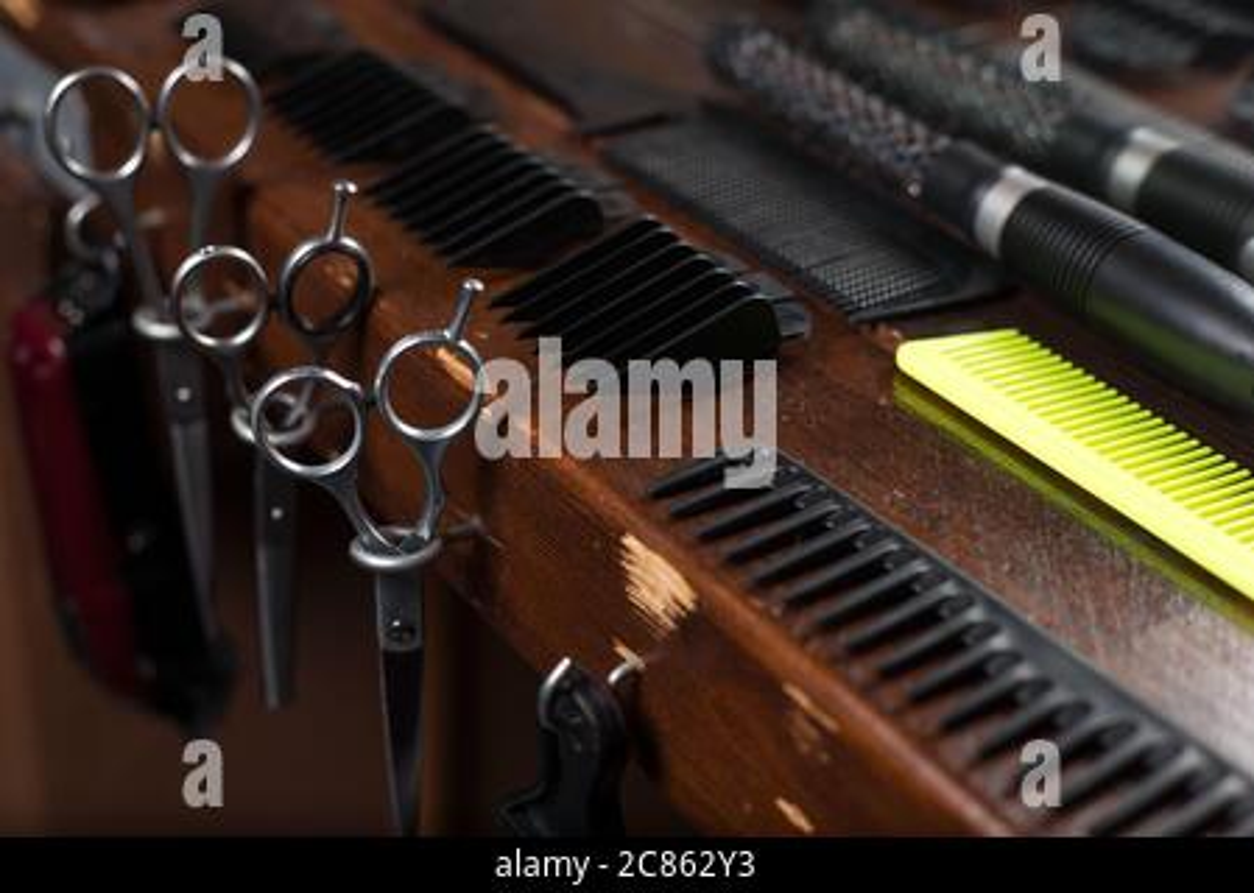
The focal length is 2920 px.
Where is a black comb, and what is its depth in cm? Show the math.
Pixel: (805, 219)
Opposite edges: (618, 138), (984, 297)
Size in the image = sqrt((984 - 618)^2 + (297 - 138)^2) = 399 px
Actual size ≈ 11.2 cm
Distance = focal length * actual size / size in the image = 2920 * 11.2 / 399 = 82.0 cm
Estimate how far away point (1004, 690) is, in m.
0.645
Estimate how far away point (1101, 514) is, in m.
0.701
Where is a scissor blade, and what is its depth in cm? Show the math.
Pixel: (191, 464)
Opposite edges: (177, 344), (210, 637)
Size in the image = sqrt((210 - 177)^2 + (637 - 344)^2) = 295 px
Actual size ≈ 8.7 cm
Distance = focal length * actual size / size in the image = 2920 * 8.7 / 295 = 86.1 cm
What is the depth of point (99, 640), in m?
0.981
